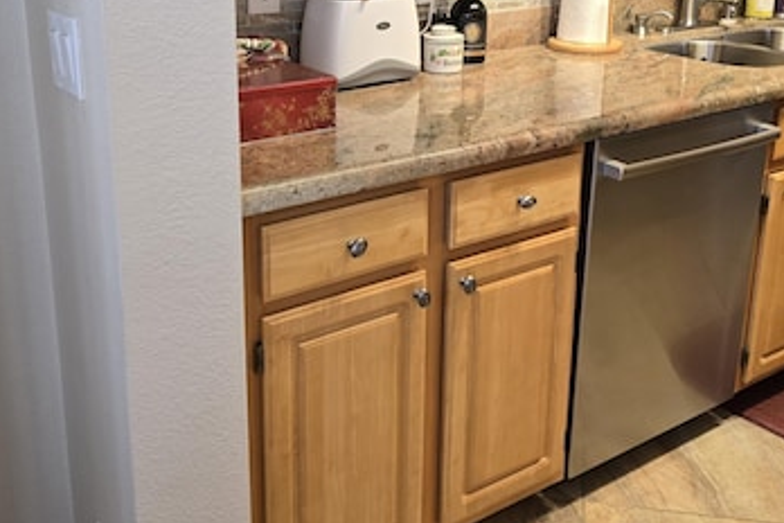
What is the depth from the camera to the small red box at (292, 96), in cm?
165.7
